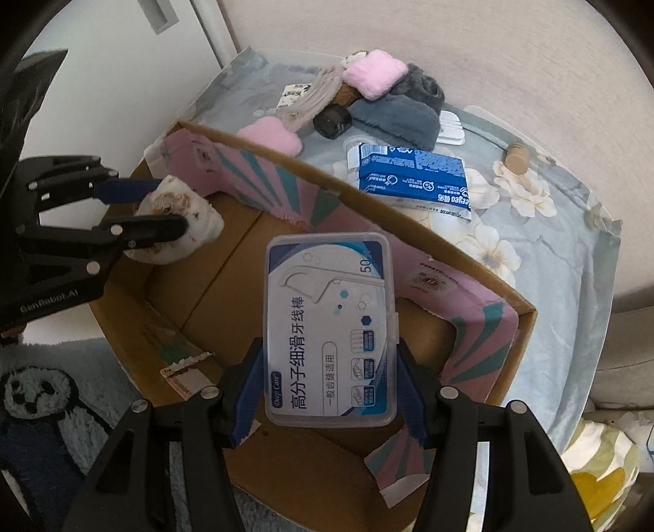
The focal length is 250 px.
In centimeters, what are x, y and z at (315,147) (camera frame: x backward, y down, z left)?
(-27.0, -15.5, 1.4)

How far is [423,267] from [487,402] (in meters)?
0.09

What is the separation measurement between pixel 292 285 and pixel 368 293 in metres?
0.03

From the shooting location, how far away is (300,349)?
4.06 inches

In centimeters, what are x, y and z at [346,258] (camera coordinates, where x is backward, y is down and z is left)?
(-11.1, -0.9, -0.9)

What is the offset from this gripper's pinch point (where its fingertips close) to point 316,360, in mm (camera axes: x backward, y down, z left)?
(28, -2, 6)

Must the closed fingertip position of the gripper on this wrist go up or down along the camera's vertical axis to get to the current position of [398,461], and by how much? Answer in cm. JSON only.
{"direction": "down", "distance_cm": 8.9}

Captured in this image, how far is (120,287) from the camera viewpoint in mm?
197

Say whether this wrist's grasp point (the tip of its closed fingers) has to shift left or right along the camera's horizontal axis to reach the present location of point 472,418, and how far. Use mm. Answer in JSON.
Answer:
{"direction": "right", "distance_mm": 44}

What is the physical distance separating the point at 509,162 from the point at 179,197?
353 millimetres

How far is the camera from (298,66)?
0.32 meters

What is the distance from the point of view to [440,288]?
0.504 feet

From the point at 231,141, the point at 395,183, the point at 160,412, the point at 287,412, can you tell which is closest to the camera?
the point at 160,412

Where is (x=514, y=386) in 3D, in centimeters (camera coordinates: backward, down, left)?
(-18.0, 10.7, -18.5)

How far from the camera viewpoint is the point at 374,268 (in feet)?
0.36

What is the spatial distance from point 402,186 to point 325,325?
17.4 cm

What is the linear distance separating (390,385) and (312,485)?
0.279 ft

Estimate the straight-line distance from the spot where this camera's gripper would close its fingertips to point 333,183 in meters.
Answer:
0.09

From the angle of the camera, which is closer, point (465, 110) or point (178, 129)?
point (178, 129)

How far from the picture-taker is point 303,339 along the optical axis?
10.4 centimetres

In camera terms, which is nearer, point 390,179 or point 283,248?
point 283,248

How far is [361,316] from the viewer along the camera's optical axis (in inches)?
4.10

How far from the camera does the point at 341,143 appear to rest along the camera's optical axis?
26.8 cm

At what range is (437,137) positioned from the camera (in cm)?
25.7

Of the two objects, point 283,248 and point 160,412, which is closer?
point 160,412

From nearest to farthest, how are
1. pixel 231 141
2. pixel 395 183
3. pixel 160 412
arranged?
pixel 160 412 → pixel 231 141 → pixel 395 183

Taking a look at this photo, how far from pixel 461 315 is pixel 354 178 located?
16.9 cm
